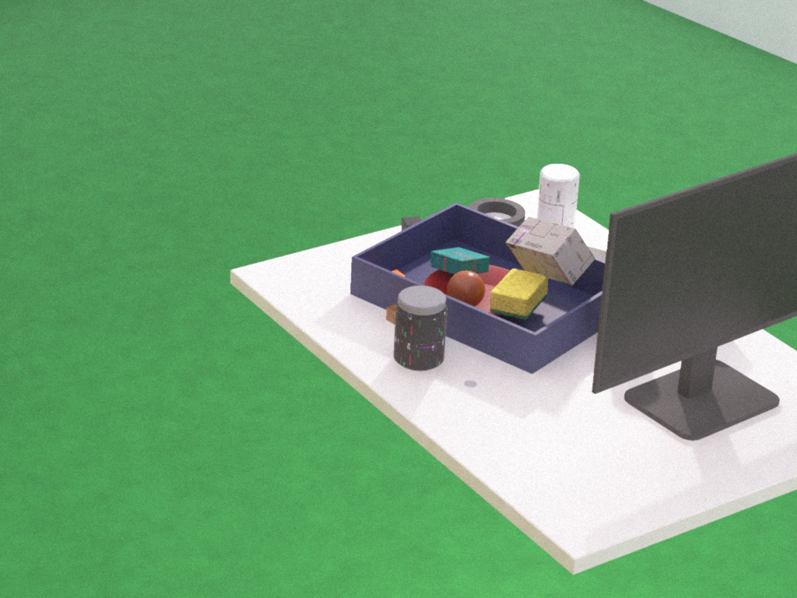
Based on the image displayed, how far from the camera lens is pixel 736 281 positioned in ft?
10.870

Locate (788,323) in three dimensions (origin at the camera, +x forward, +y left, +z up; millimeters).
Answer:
(5298, -1000, -63)

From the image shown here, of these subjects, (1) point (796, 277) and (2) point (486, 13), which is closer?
(1) point (796, 277)

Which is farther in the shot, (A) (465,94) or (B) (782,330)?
(A) (465,94)

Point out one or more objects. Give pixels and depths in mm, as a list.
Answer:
- box (550, 250): 3531 mm
- can (558, 195): 3873 mm

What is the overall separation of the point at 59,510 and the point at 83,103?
2.165 metres

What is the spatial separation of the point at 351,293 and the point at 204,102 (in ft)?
9.231

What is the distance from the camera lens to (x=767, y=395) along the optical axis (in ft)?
11.160

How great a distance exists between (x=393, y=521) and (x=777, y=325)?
1351 millimetres

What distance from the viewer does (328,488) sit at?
455.1 centimetres

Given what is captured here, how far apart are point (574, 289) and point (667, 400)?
15.82 inches

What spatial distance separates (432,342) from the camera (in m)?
3.414

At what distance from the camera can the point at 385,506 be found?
4.501 m

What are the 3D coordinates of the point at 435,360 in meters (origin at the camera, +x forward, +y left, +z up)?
(3.436, -0.062, -0.102)

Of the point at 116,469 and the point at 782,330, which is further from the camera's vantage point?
the point at 782,330

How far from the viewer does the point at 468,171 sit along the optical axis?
6.010 meters

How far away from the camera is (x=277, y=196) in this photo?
581.2 cm

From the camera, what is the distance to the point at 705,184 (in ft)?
10.380
